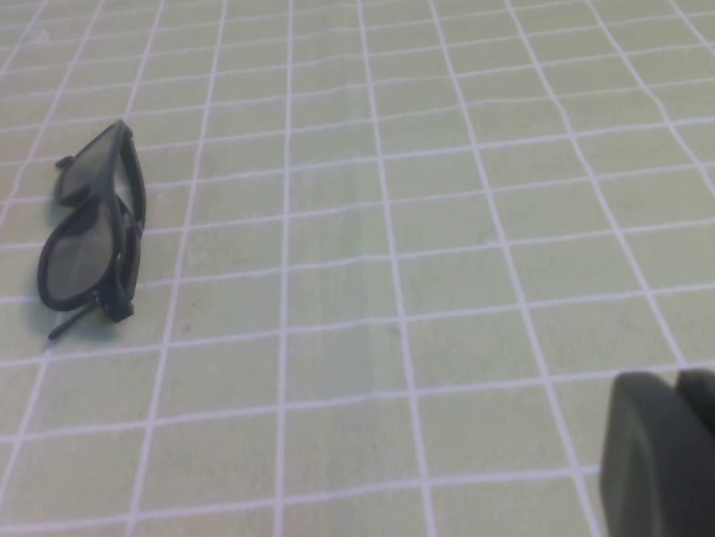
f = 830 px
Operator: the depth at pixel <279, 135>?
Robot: about 0.477 m
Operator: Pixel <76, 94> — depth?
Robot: about 0.542 m
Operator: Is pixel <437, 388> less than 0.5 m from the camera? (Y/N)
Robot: Y
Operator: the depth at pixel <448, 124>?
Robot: about 0.466 m
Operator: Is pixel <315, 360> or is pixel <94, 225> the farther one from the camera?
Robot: pixel <94, 225>
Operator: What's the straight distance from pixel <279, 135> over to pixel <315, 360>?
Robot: about 0.181 m
